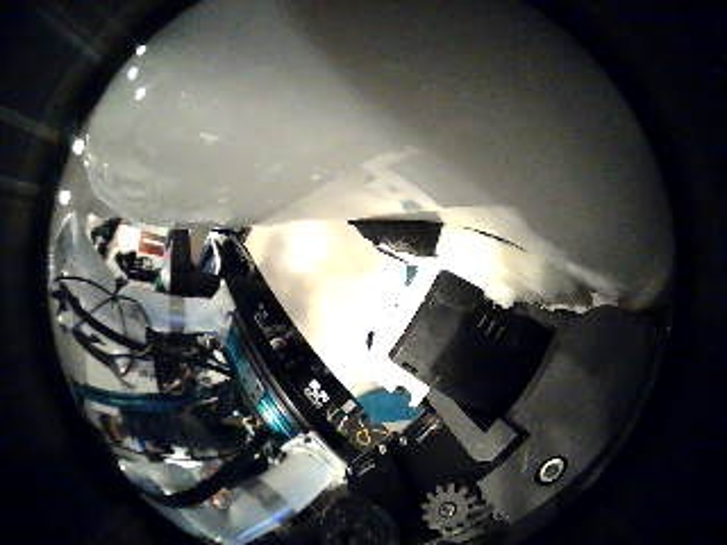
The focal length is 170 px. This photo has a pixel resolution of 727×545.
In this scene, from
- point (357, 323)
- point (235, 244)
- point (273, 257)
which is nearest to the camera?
point (357, 323)

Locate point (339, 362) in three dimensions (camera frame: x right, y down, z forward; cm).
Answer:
(-4.2, 17.2, 29.0)

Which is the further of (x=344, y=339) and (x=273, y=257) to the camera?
(x=273, y=257)

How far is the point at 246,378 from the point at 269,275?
271 millimetres

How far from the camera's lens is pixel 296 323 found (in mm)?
348

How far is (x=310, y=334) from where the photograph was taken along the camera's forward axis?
32.8 cm

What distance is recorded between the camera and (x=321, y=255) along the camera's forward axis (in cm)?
34.9

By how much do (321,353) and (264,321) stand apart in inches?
7.53

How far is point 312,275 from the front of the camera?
35.0cm

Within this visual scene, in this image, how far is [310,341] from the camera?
0.326 meters

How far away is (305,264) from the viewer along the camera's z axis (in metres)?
0.364

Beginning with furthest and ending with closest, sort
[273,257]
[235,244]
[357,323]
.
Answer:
[235,244] > [273,257] > [357,323]

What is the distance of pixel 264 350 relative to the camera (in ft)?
1.108

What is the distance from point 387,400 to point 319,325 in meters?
0.184

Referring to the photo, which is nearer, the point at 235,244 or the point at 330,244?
the point at 330,244

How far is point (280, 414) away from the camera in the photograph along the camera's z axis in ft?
0.906

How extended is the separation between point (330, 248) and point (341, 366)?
228 millimetres

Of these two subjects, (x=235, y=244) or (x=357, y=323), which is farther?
(x=235, y=244)

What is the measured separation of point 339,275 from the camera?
0.321 meters

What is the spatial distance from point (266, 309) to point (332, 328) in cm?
20.7

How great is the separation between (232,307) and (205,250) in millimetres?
756

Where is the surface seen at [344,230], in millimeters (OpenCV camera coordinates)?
(-36, -76, 335)

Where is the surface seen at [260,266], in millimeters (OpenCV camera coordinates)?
(-290, -5, 442)
